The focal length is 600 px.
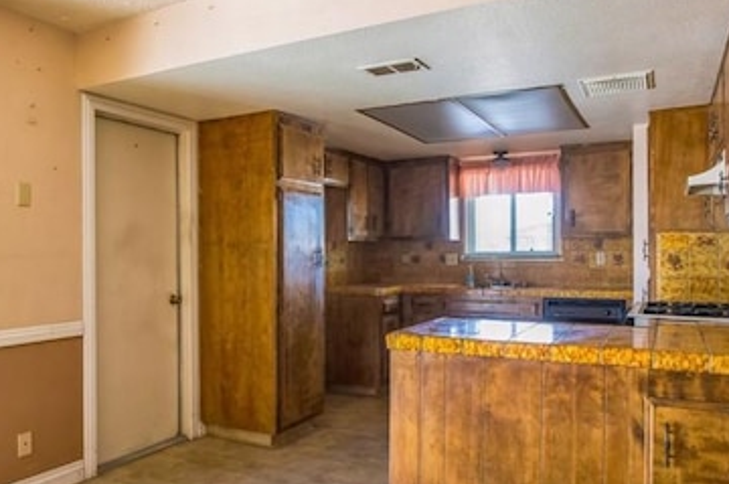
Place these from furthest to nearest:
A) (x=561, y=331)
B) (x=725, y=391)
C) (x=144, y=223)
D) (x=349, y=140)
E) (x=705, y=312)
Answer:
(x=349, y=140) > (x=144, y=223) > (x=705, y=312) > (x=561, y=331) > (x=725, y=391)

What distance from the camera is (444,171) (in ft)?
19.5

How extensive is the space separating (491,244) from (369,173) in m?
1.39

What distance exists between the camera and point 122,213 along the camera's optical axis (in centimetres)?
369

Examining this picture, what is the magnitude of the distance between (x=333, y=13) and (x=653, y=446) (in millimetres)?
1998

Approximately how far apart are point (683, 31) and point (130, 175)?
3.07m

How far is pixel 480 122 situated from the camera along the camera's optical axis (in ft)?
14.1

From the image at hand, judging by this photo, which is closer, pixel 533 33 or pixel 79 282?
pixel 533 33

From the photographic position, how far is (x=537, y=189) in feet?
18.5

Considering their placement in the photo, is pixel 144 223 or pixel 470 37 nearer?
pixel 470 37

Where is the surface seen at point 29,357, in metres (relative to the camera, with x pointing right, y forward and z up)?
(-1.73, 3.02, -0.60)

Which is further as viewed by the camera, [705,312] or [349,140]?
[349,140]

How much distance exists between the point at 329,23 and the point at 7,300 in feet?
6.80

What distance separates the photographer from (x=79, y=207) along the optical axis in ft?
10.9

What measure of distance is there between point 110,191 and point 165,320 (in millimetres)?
952

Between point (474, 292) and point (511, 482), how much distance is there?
3.30 meters

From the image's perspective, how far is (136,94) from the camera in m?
3.43

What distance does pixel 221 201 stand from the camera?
407cm

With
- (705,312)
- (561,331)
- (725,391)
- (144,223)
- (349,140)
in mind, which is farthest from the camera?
(349,140)

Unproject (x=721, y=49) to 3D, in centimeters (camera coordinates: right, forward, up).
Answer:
(158, 277, 85)

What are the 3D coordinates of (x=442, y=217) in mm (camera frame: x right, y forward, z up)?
(745, 5923, 237)

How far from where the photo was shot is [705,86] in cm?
337

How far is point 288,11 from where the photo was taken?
2.61 m
